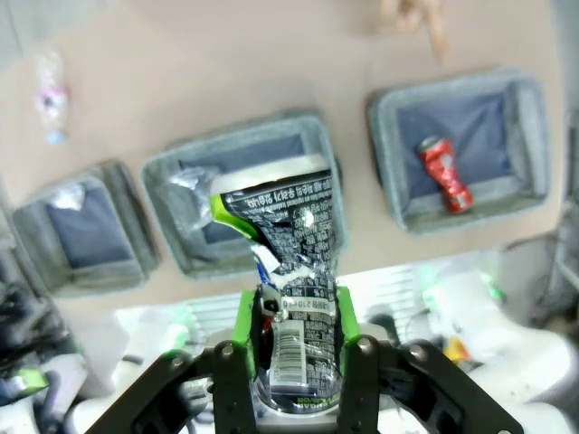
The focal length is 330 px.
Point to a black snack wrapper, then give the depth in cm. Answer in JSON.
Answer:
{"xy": [288, 262], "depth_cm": 12.5}

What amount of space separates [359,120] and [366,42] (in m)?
0.127

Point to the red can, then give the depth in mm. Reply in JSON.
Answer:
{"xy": [443, 174], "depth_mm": 474}

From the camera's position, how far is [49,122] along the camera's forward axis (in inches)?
18.27

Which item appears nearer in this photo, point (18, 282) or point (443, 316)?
point (443, 316)

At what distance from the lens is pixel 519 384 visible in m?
0.417

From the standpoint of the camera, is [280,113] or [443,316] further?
[443,316]

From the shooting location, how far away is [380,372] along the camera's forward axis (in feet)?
0.314

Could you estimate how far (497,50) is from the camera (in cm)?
42.7

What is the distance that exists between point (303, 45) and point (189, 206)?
308 mm

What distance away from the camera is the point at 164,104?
0.494 metres

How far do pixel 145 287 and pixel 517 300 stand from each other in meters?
2.014

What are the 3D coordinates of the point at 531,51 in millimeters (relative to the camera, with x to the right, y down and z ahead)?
(438, -317, 417)

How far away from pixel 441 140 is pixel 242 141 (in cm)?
31.2

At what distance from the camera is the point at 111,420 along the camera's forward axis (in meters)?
0.076

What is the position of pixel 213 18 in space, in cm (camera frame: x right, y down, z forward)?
(-11.8, -32.5, 43.6)

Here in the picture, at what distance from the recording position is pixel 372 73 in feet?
1.525

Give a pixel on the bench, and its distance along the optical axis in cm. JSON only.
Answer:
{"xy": [227, 81], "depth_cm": 47.8}

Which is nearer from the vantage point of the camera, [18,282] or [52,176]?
[52,176]

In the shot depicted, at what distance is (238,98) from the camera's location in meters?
0.489
